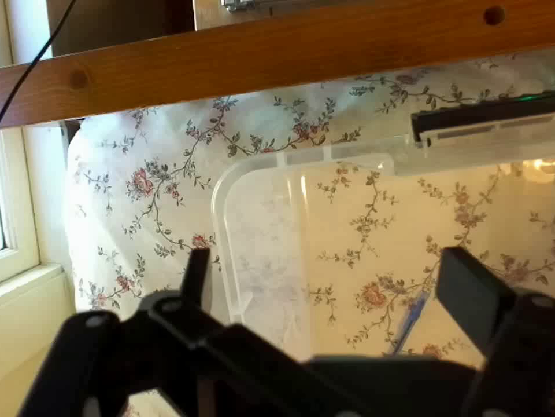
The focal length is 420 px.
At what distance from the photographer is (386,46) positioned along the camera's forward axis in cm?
42.8

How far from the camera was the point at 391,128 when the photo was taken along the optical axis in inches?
20.24

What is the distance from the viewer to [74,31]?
2.116 ft

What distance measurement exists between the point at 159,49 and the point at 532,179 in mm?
449

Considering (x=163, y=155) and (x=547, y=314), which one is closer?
(x=547, y=314)

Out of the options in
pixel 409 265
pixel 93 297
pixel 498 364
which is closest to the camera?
pixel 498 364

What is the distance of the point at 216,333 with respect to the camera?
0.098 metres

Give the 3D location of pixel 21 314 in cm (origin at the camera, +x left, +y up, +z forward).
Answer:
(46.6, -19.3, 74.1)

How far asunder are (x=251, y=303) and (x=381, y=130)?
27.9cm

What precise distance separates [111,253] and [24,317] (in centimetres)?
30.0

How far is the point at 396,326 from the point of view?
22.63 inches

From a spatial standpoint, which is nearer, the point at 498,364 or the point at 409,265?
the point at 498,364

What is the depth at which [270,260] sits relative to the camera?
1.826 feet

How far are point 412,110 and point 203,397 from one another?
0.473m

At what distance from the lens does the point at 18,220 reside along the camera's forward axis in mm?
802

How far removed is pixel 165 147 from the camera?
0.560 m

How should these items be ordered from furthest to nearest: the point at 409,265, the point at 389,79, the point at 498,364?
the point at 409,265
the point at 389,79
the point at 498,364

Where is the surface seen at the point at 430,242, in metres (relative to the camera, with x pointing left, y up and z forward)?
(-0.189, -0.042, 0.541)

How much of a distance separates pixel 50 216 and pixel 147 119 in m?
0.414

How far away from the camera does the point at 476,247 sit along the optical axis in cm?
53.6

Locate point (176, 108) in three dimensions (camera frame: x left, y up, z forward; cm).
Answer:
(13.4, 13.2, 55.5)

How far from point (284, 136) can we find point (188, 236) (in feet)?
0.605

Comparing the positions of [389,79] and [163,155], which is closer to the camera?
[389,79]
